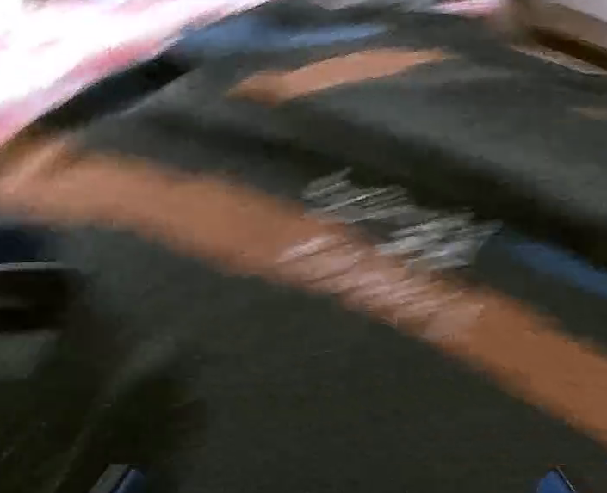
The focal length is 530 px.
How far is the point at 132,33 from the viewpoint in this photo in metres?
0.368

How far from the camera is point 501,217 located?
0.193 meters

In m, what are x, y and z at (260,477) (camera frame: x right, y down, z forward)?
(-0.011, 0.056, 0.120)

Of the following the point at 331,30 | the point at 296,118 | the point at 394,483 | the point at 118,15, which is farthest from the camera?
the point at 118,15

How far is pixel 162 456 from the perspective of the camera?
125 mm

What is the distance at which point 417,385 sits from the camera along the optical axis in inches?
5.51

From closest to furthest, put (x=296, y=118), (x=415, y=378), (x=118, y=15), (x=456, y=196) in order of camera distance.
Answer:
(x=415, y=378)
(x=456, y=196)
(x=296, y=118)
(x=118, y=15)

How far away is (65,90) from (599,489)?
0.332 m

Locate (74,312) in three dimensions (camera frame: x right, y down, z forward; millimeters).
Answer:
(-76, 20, 162)

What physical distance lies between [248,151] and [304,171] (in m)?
0.030

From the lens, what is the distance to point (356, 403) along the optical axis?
13.6 centimetres

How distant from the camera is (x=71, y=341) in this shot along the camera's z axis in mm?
153

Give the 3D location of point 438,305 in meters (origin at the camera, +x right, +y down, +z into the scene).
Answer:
(0.043, 0.018, 0.162)

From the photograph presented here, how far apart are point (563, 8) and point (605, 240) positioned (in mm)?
1594

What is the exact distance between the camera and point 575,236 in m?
0.179

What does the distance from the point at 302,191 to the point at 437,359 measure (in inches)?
3.57

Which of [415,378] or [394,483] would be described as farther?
[415,378]

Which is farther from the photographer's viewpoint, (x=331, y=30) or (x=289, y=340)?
(x=331, y=30)

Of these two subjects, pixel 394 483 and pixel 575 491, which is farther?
pixel 394 483

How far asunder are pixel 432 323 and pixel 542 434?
0.048 meters

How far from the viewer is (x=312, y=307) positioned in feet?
0.532

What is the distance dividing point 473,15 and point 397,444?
1.275m

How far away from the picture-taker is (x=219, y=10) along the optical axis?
407mm
